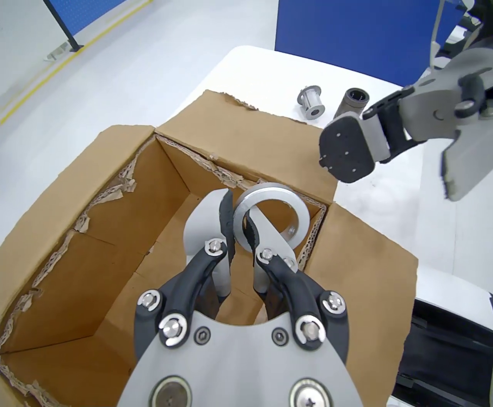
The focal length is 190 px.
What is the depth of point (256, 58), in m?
0.556
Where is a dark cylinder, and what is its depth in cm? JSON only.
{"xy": [355, 99], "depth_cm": 39.6}
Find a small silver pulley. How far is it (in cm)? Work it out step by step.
Location: (309, 98)
Endpoints: (307, 86), (314, 118)
Size in pixels = sqrt((314 - 307)^2 + (118 - 86)^2) = 33 px
Actual size ≈ 7.6 cm
Distance from the camera = focal length * actual size / size in pixels = 190 * 7.6 / 33 = 43.8 cm
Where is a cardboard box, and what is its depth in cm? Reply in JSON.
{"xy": [100, 239], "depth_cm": 22.7}
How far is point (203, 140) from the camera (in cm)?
22.8
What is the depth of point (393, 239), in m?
0.321
